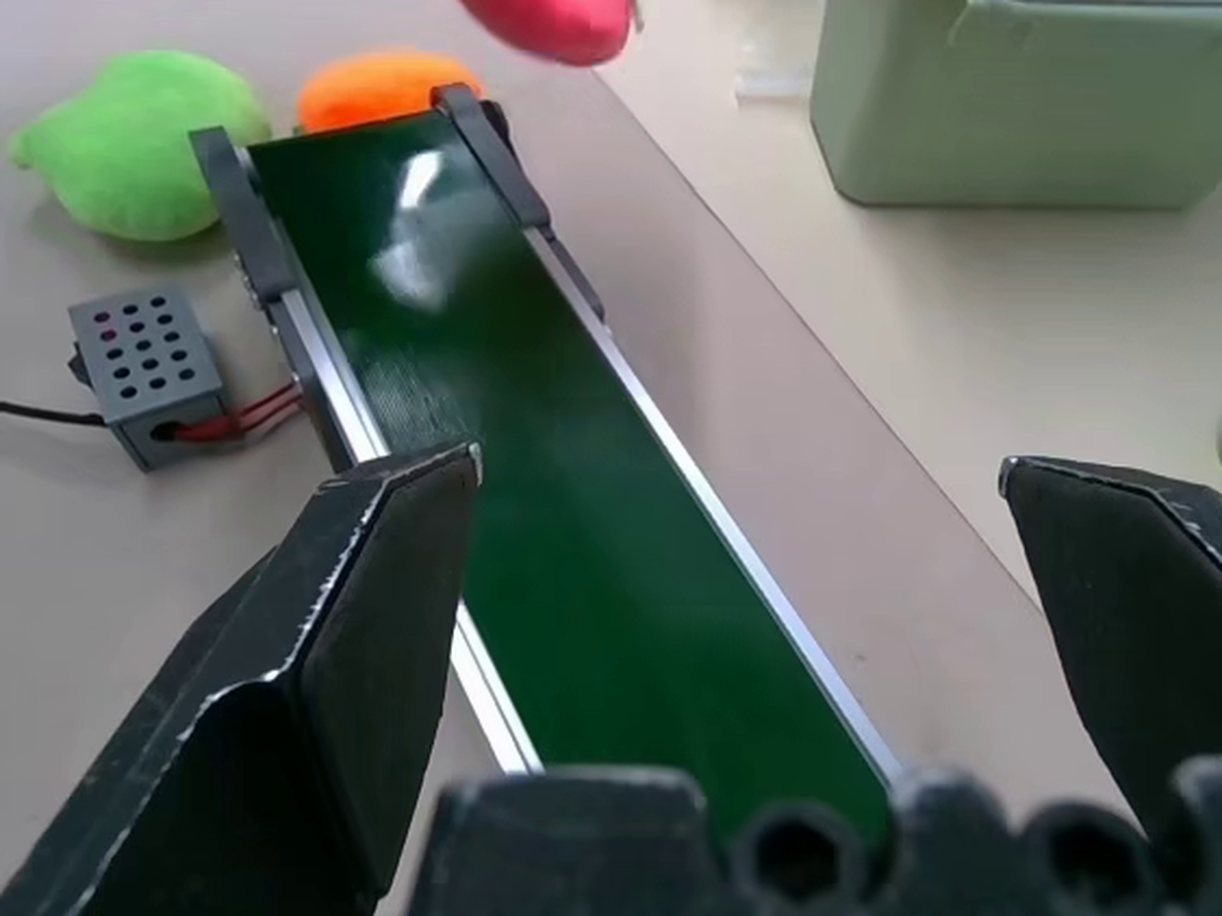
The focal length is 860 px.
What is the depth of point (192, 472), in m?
0.309
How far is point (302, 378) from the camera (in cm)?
27.1
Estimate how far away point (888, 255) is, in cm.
44.1
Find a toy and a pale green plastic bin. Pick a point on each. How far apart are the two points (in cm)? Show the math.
Toy: pixel (113, 155), depth ≈ 33.3 cm
Pale green plastic bin: pixel (923, 129), depth ≈ 40.4 cm
Offset across the image ≈ 33.7 cm
Depth offset = 40.4 − 33.3 = 7.1 cm
Straight-line distance = √(offset across the image² + depth offset²) = √(33.7² + 7.1²) = 34.4 cm
